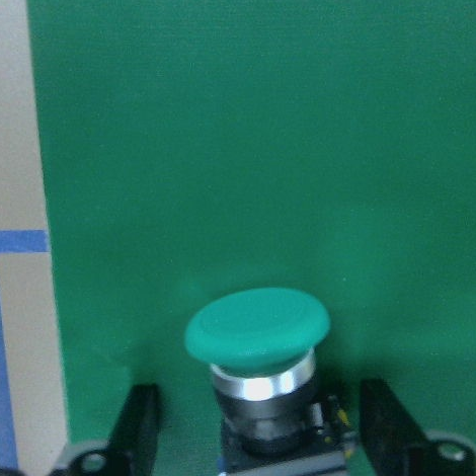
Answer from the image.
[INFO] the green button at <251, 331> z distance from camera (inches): 5
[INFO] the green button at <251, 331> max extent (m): 0.04
